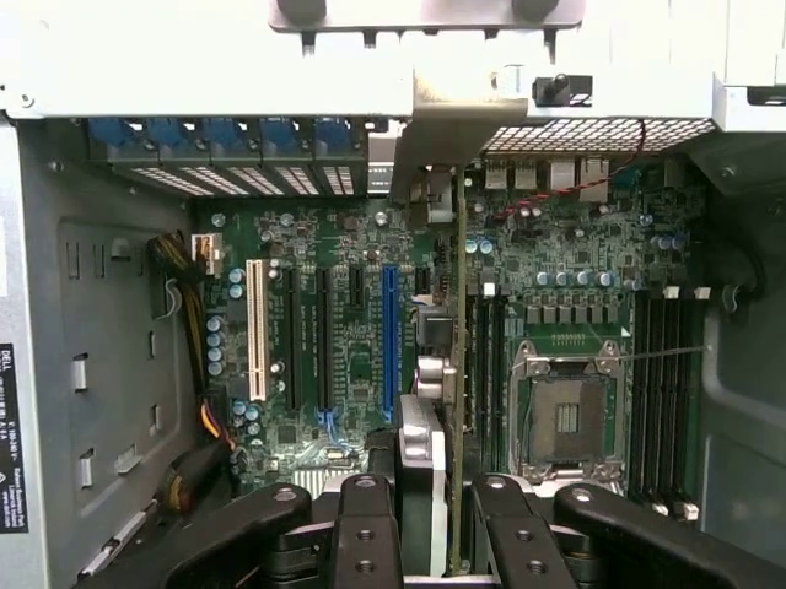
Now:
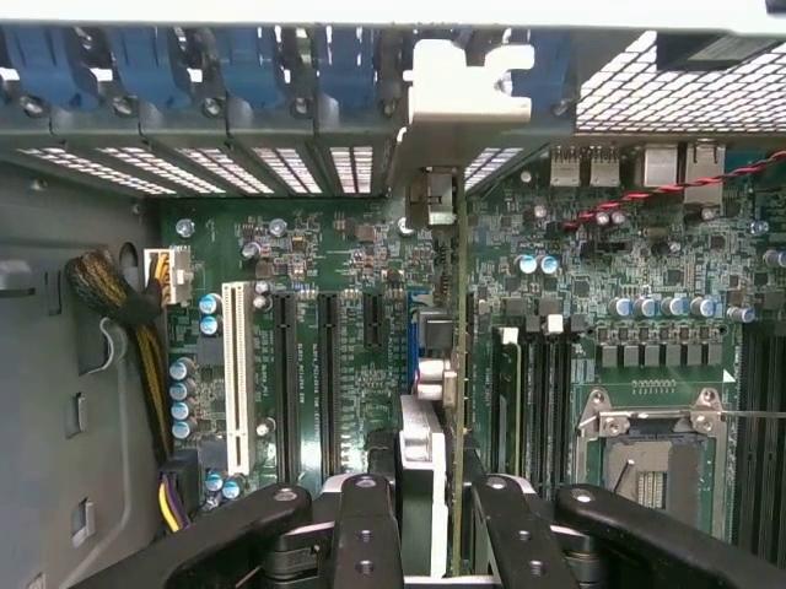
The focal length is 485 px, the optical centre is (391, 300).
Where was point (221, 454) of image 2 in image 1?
[244, 387]
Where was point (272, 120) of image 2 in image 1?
[287, 153]
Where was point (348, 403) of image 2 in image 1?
[338, 350]
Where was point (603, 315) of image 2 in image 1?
[529, 285]
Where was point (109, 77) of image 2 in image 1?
[193, 128]
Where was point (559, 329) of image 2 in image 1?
[492, 293]
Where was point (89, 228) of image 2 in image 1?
[157, 219]
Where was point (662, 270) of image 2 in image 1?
[574, 251]
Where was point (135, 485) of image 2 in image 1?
[183, 406]
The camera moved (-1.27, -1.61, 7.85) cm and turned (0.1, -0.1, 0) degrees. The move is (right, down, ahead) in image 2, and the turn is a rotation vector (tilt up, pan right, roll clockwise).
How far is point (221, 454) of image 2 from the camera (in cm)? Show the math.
In image 1: (244, 387)
Lens distortion: small
Corrected for the turn = (244, 387) rotated by (-0.1, 0.1, 0) degrees = (245, 388)
Disparity in y = 388 - 454 = -66 px
Pixels from centre = 388 - 300 = 88 px
Depth = (focal length * move down - pixels from centre * move ahead) / disparity = (485 * (-1.61) - 88 * 7.85) / (-66) = (-780.85 - 690.8) / (-66) = -1471.65 / (-66) = 22.3 cm
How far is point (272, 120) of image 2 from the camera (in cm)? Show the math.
In image 1: (287, 153)
Lens distortion: small
Corrected for the turn = (287, 153) rotated by (-0.1, 0.1, 0) degrees = (288, 154)
Disparity in y = 154 - 120 = 34 px
Pixels from centre = 154 - 300 = -146 px
Depth = (focal length * move down - pixels from centre * move ahead) / disparity = (485 * (-1.61) - (-146) * 7.85) / 34 = (-780.85 - (-1146.1)) / 34 = 365.25 / 34 = 10.7 cm
